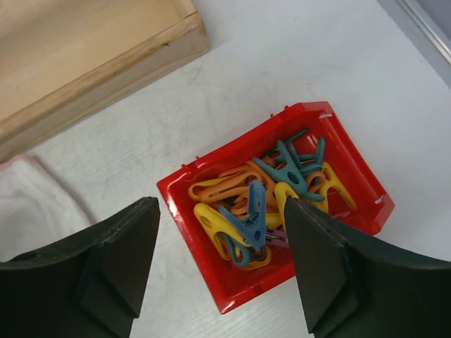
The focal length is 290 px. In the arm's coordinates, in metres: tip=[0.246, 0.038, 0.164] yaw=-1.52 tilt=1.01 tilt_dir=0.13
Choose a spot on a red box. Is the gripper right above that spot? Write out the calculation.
Red box: at (232, 286)
Going straight down, the gripper lands at: (234, 202)
Error right in the picture ≈ 0.001 m
Error up in the picture ≈ -0.067 m
Picture right, in the arm's axes = (cos(yaw), sin(yaw)) = (cos(-1.52), sin(-1.52)) = (0.051, -0.999)
Picture up, in the arm's axes = (-sin(yaw), cos(yaw)) = (0.999, 0.051)
Move = error right × picture right + error up × picture up = 0.001 × (0.051, -0.999) + (-0.067) × (0.999, 0.051) = (-0.067, -0.004) m
Target = tip + move = (0.246, 0.038) + (-0.067, -0.004) = (0.179, 0.034) m
Length of the move = √((-0.067)² + (-0.004)²) = 0.067 m
Lined up (within 0.02 m)? 0.067 ≥ 0.02, so no
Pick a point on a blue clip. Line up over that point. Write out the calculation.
Blue clip: at (250, 227)
Going straight down, the gripper lands at: (234, 202)
Error right in the picture ≈ 0.016 m
Error up in the picture ≈ -0.020 m
Picture right, in the arm's axes = (cos(yaw), sin(yaw)) = (cos(-1.52), sin(-1.52)) = (0.051, -0.999)
Picture up, in the arm's axes = (-sin(yaw), cos(yaw)) = (0.999, 0.051)
Move = error right × picture right + error up × picture up = 0.016 × (0.051, -0.999) + (-0.020) × (0.999, 0.051) = (-0.019, -0.017) m
Target = tip + move = (0.246, 0.038) + (-0.019, -0.017) = (0.227, 0.021) m
Length of the move = √((-0.019)² + (-0.017)²) = 0.025 m
Lined up before moving (within 0.02 m)? 0.025 ≥ 0.02, so no
